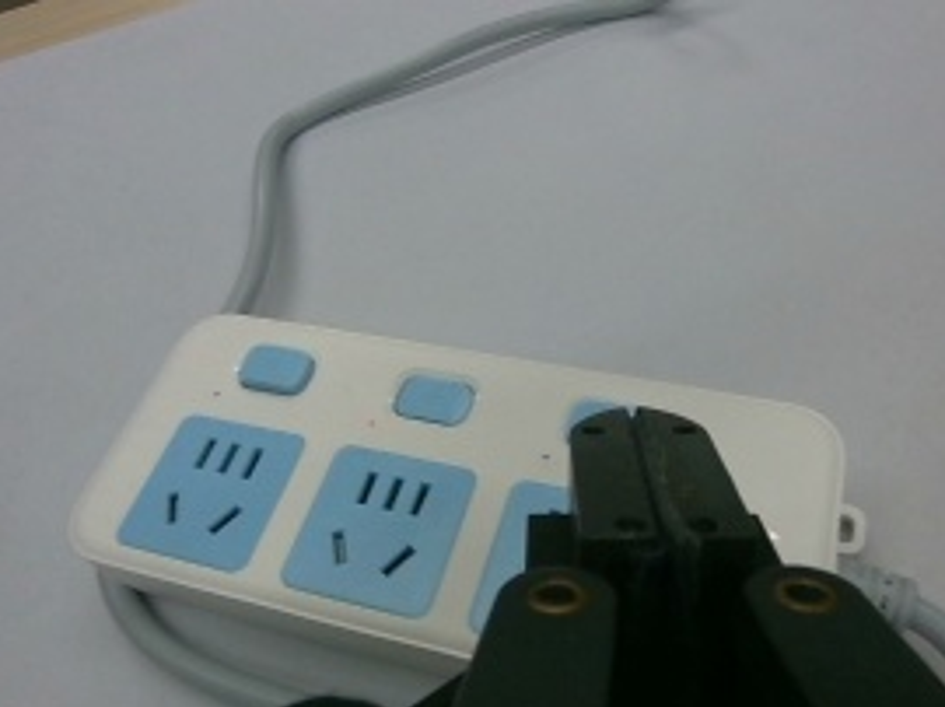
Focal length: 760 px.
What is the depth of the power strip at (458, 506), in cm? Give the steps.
Real size: about 7.2 cm
Edges: (433, 665), (483, 354)
Size in pixels = sqrt((483 - 433)^2 + (665 - 354)^2) = 315 px
Distance from the camera = focal length * real size / size in pixels = 760 * 7.2 / 315 = 17.4 cm
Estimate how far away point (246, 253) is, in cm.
25.2
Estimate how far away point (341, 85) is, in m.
0.295
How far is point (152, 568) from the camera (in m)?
0.163
